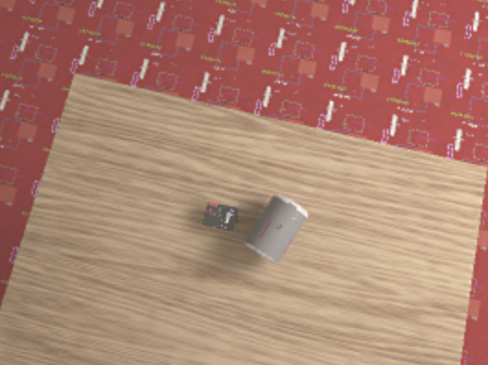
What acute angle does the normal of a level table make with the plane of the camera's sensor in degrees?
83
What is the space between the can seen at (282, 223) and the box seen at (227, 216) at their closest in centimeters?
2.6
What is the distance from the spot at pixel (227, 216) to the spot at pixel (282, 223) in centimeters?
11.1
